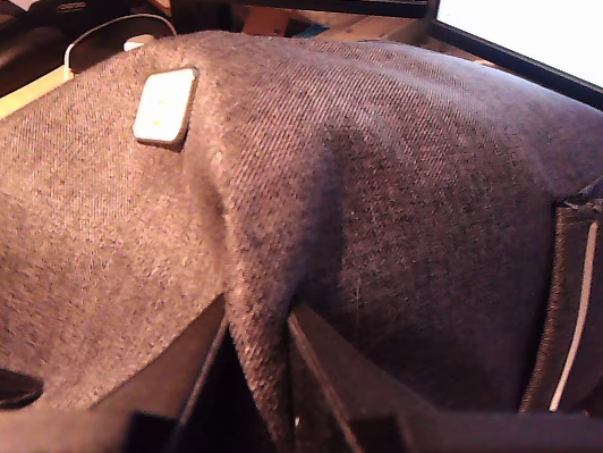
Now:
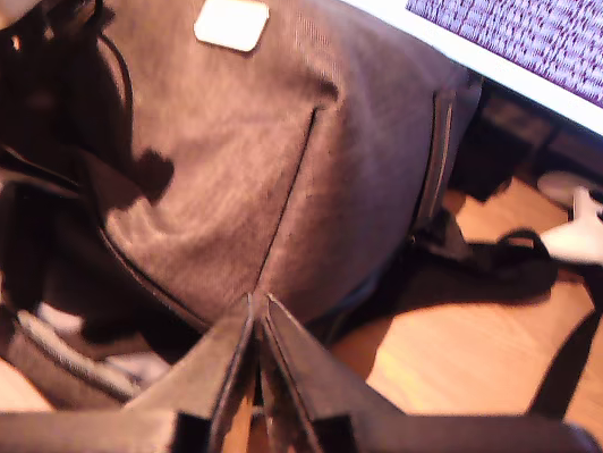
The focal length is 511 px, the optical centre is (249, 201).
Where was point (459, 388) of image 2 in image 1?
out of view
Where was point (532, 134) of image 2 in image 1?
out of view
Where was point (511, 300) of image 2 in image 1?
out of view
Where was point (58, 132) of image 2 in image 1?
out of view
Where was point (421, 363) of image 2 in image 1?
out of view
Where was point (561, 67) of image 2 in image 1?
out of view
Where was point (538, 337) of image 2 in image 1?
out of view
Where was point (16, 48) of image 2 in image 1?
out of view
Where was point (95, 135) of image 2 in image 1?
out of view
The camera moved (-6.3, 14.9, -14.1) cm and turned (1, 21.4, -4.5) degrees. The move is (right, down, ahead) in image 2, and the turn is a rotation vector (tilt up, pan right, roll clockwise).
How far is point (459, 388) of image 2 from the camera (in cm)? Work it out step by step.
Match in image 1: out of view, so can't triangulate
Estimated depth ≈ 42.8 cm
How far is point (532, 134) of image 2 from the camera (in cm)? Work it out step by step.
Match in image 1: out of view, so can't triangulate
Estimated depth ≈ 70.0 cm
